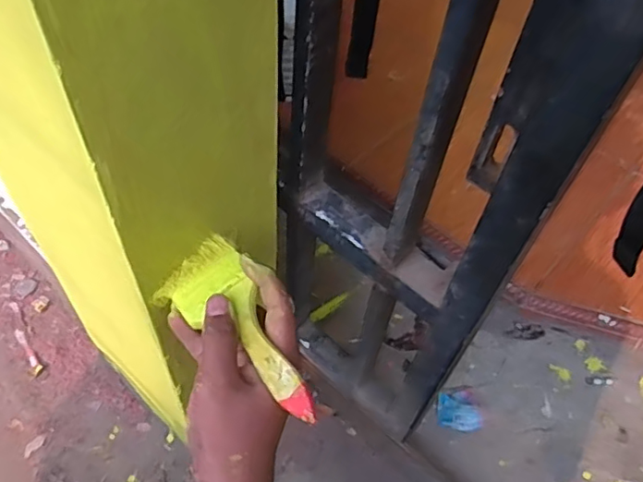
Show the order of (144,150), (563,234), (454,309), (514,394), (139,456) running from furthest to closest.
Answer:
1. (563,234)
2. (514,394)
3. (139,456)
4. (454,309)
5. (144,150)

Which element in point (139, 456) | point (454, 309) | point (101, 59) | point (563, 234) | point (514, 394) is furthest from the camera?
point (563, 234)

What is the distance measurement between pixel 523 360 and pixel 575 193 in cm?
32.8

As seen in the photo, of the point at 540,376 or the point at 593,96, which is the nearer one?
the point at 593,96

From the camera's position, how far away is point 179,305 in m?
0.393

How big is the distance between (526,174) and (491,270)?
0.091 meters

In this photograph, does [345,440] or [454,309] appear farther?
[345,440]

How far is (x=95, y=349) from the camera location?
0.877 metres

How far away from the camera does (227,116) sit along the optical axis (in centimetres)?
36.6

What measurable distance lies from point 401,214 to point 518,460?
56.1 centimetres

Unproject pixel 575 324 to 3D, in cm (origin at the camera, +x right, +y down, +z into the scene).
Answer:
(41.4, 13.7, 91.5)

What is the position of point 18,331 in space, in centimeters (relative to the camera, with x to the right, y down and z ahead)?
(-48.9, 14.7, 90.3)

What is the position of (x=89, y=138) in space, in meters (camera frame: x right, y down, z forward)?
(-0.119, -0.053, 0.287)

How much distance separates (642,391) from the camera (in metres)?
0.910

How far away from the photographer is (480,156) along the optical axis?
15.90 inches

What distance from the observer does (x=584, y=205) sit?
3.347ft

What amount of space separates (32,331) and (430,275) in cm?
70.7

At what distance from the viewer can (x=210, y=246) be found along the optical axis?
419 millimetres

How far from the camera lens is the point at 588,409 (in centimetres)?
88.2

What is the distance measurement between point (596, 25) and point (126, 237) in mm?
288

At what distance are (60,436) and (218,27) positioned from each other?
0.715 m

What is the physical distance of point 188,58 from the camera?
0.308 metres
